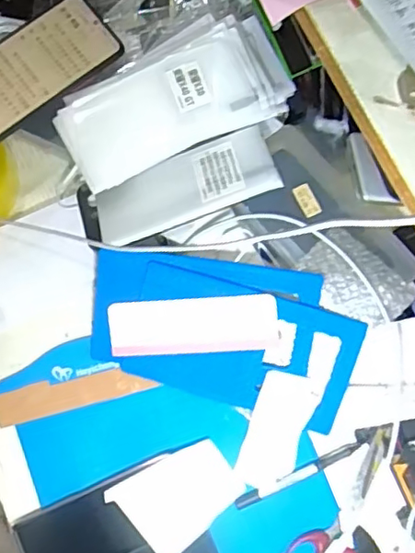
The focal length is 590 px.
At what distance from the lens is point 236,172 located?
51.9 cm

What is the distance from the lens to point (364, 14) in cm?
36.2

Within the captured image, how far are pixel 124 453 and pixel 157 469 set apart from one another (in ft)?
0.120

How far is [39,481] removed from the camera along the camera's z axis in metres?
0.551

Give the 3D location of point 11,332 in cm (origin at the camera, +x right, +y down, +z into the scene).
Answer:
(-19.2, 5.5, 57.0)

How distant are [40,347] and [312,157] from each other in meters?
0.328

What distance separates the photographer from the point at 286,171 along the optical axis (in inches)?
24.02

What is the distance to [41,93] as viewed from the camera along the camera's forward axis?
51.1cm

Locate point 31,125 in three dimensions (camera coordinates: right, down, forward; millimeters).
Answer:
(-165, -142, 537)

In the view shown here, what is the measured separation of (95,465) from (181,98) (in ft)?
1.138

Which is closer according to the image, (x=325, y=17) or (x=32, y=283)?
(x=325, y=17)

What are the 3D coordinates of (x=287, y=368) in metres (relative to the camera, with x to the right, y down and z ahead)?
(0.072, 0.083, 0.551)

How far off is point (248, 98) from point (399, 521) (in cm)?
40.4

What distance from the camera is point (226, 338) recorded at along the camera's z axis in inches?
21.48

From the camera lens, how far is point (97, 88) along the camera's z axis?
533 mm

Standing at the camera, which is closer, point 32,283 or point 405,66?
point 405,66

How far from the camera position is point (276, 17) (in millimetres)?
370

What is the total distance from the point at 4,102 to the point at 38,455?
0.326m

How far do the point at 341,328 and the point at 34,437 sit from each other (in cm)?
29.9

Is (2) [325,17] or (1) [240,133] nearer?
(2) [325,17]

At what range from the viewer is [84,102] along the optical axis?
539 millimetres
